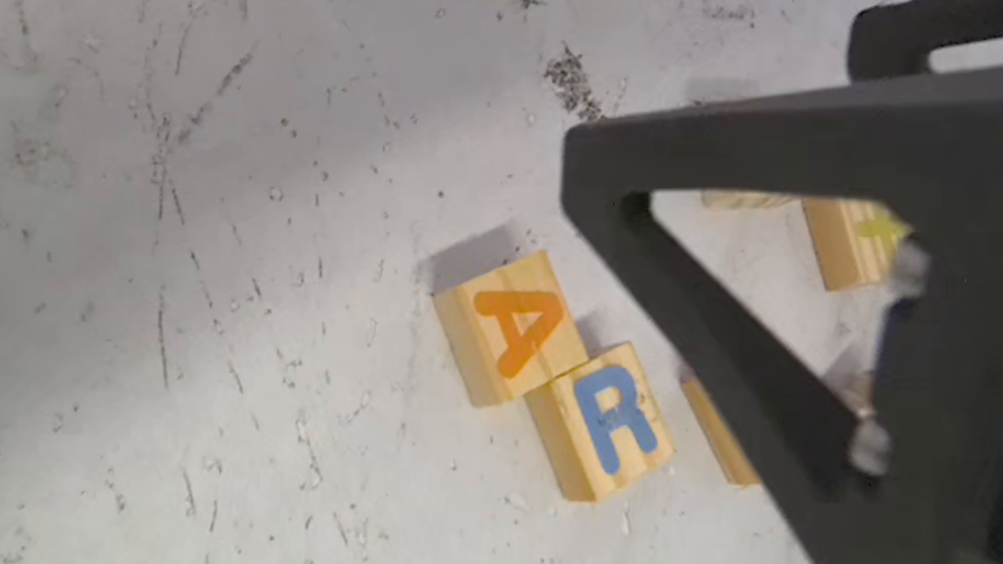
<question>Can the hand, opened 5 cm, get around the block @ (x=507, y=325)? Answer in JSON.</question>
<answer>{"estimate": true}</answer>
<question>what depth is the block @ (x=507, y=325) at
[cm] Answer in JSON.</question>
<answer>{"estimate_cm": 24.5}</answer>
